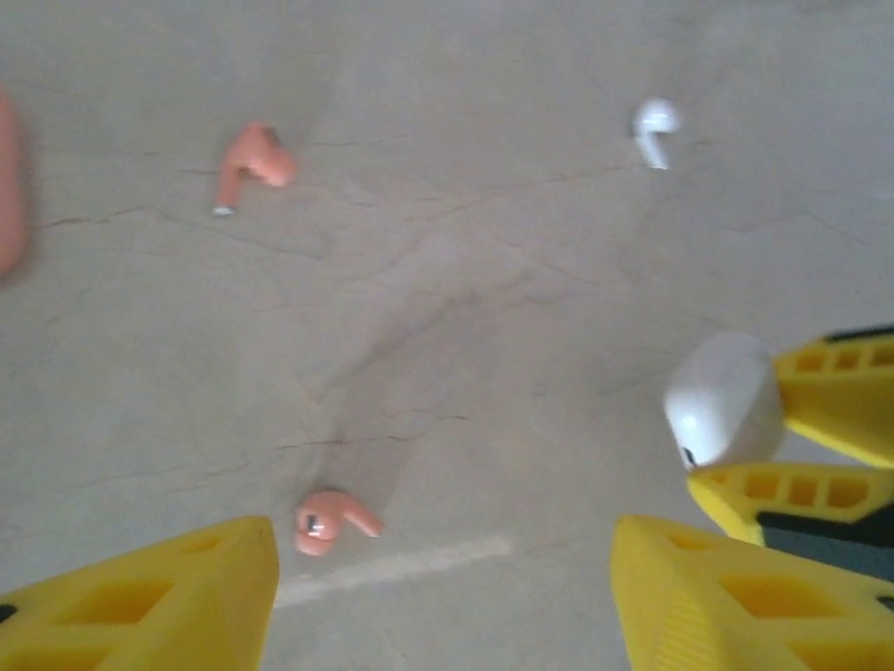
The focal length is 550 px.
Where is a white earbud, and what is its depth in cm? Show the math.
Pixel: (653, 129)
Opposite edges: (646, 162), (661, 99)
Size in pixels = sqrt((661 - 646)^2 + (162 - 99)^2) = 65 px
True size: about 2.9 cm
Distance = focal length * true size / size in pixels = 550 * 2.9 / 65 = 24.5 cm
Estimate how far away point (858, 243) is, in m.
0.334
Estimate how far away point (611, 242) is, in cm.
25.5
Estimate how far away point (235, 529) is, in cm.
8.4
